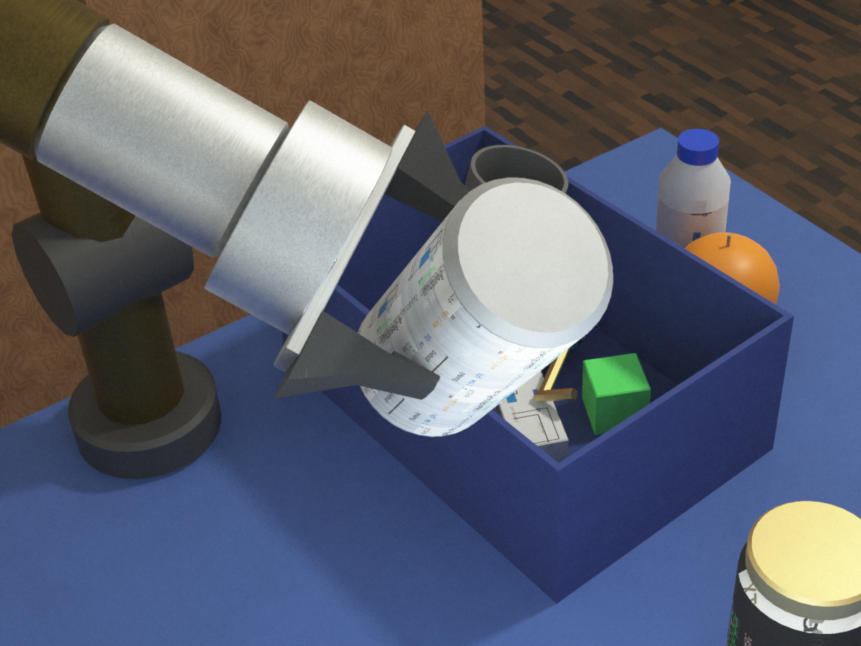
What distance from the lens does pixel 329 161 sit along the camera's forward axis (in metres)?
0.50

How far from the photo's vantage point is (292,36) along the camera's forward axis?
1.32 metres

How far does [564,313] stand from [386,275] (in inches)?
22.57

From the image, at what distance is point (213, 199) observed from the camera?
0.50m

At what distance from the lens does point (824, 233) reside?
111.4cm

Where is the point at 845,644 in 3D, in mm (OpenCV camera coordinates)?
(209, 162, 690)

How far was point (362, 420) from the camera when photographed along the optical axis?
0.96 m

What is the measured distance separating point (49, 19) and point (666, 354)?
1.937 feet

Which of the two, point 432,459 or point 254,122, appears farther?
point 432,459

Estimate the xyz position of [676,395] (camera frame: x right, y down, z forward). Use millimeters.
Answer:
(146, 43, 813)

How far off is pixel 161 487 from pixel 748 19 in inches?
88.36

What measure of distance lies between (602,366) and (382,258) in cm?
19.6

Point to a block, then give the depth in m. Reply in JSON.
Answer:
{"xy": [613, 390], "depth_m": 0.930}

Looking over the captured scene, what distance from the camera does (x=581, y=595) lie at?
2.793 ft

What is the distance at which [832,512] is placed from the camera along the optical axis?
71.5cm

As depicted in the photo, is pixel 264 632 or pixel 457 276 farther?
pixel 264 632

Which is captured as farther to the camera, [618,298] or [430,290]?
[618,298]

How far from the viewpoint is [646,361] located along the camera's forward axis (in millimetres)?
1003
